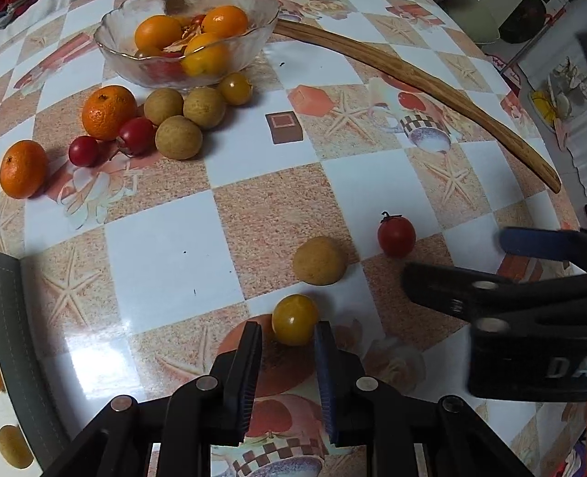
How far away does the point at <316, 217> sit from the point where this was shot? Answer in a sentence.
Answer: Relative to the camera, the point at <316, 217> sits at a depth of 6.2 inches.
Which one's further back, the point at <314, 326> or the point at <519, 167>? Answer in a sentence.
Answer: Comparing how far the point at <314, 326> and the point at <519, 167> are from the camera, the farther is the point at <519, 167>.
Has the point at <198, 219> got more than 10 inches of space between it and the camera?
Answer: nope
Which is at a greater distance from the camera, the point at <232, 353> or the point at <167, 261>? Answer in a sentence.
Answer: Of the point at <232, 353> and the point at <167, 261>, the one sitting further away is the point at <167, 261>.
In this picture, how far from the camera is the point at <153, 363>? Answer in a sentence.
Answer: The camera sees the point at <153, 363> at a depth of 4.7 inches.
